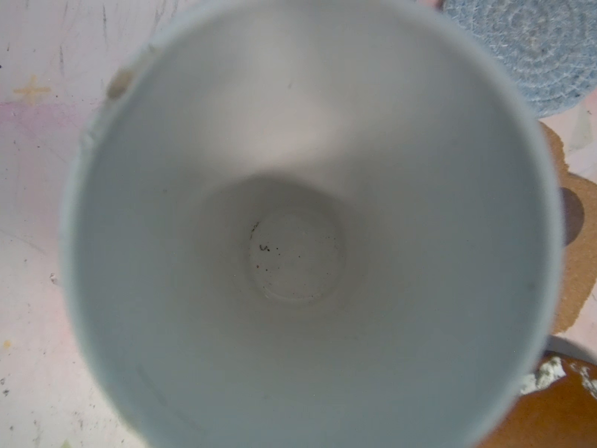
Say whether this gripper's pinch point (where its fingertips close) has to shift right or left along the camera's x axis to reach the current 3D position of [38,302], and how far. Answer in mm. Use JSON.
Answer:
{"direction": "left", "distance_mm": 152}

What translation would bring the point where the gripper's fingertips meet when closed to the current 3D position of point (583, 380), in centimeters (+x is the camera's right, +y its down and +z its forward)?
(16.2, 2.2, 4.9)

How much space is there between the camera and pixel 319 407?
6.0 cm

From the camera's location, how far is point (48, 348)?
0.139m

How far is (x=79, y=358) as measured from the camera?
0.139 meters

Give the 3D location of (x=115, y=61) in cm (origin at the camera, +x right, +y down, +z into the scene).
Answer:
(-11.6, -9.6, 16.2)

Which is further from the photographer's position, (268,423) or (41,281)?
(41,281)

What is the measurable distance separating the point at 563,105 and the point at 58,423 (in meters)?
0.355

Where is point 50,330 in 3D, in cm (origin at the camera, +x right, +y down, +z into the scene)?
(-14.9, 5.9, 14.0)

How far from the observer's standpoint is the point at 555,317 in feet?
0.500

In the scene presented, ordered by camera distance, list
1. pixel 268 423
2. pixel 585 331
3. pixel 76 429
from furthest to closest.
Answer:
pixel 585 331
pixel 76 429
pixel 268 423

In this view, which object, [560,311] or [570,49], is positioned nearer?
[560,311]

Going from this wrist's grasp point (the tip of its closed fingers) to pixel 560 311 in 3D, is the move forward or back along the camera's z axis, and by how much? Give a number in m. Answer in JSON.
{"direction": "forward", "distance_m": 0.063}

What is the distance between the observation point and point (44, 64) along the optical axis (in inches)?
6.28

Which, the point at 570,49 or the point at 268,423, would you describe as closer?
the point at 268,423

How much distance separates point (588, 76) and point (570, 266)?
11.2cm

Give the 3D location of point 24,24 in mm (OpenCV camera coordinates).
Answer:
(-174, -119, 162)

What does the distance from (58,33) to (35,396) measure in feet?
0.688

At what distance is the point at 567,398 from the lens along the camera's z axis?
138mm

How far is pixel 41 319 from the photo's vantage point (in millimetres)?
140

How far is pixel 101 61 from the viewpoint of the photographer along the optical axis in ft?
0.530

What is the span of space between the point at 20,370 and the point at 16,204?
93 mm

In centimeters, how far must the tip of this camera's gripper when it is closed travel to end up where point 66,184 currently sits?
17.1

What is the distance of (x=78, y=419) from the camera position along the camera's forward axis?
13.4 centimetres

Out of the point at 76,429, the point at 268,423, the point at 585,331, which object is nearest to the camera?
the point at 268,423

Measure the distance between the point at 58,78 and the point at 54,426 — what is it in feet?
0.651

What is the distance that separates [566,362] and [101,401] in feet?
0.884
